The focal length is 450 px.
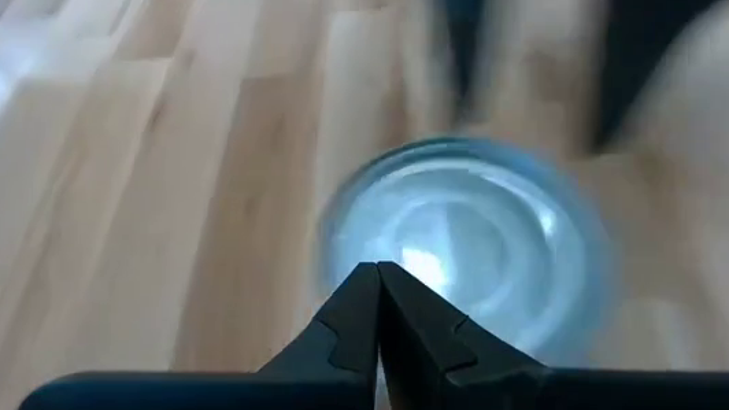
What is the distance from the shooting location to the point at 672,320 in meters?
0.15

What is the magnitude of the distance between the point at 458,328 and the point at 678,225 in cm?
14.3

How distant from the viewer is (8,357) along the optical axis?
0.522 feet

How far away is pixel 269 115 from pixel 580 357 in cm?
16.3

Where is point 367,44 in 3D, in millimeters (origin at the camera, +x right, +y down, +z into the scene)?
(1, -85, 235)

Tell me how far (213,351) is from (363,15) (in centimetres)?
19.1

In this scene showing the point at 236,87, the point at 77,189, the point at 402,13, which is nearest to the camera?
the point at 77,189

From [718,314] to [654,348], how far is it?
2.6 centimetres

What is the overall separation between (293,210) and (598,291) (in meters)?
0.12

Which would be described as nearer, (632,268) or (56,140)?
(632,268)

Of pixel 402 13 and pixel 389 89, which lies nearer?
pixel 389 89

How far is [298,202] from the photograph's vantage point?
0.613 feet

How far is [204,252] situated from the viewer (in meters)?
0.18

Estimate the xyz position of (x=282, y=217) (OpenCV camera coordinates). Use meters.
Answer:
(-0.034, 0.005, 0.184)

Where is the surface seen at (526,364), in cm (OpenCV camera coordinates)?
(2.2, 2.2, 6.2)

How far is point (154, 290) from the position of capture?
17.0 cm

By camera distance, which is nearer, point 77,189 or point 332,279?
point 332,279

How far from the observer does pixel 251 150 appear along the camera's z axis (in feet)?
0.67

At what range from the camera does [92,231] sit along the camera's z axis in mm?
186

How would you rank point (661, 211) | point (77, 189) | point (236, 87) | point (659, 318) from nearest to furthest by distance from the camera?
point (659, 318) < point (661, 211) < point (77, 189) < point (236, 87)

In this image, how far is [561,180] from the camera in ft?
0.60

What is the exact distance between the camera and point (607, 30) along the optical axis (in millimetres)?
169

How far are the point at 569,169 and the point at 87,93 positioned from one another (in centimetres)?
24.3
